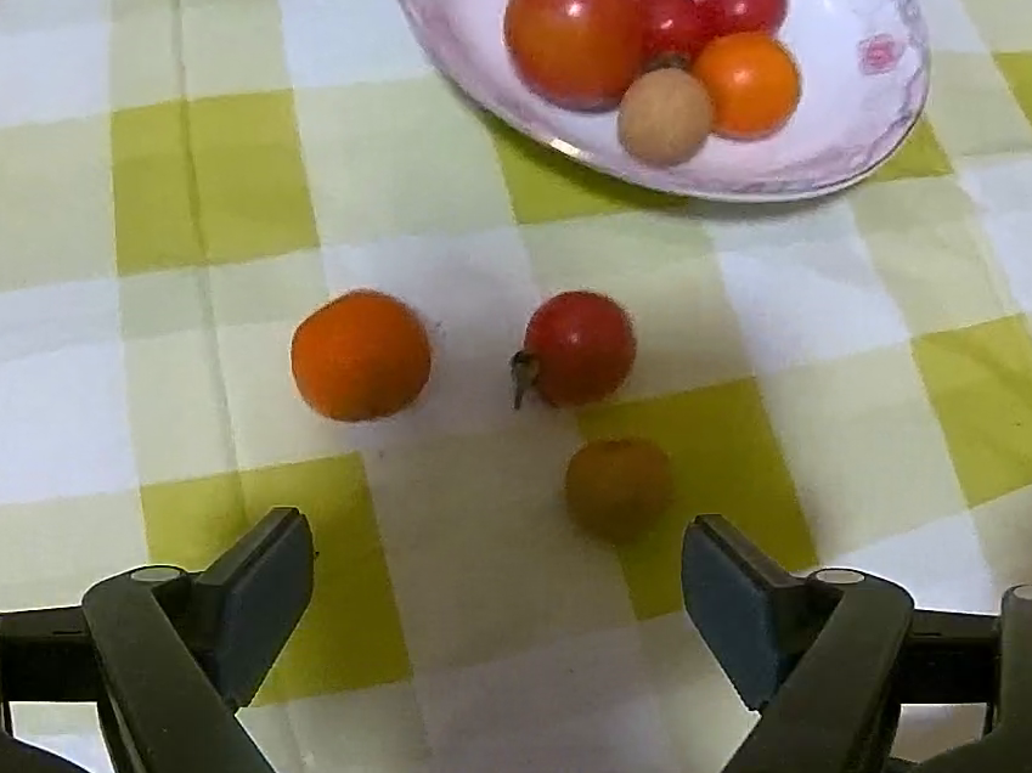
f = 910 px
Starting your eye at the orange fruit at 360,354 in the image and moving it to the red tomato at 569,20, does your gaze move left or right?
Right
Excluding the object nearer the right edge of the view, which one remains, the red tomato at 569,20 or the orange fruit at 360,354?
The orange fruit
Ranking the objects by how close they appear to the image's bottom edge, closest first, does the orange fruit at 360,354 rank above the red tomato at 569,20?
Yes
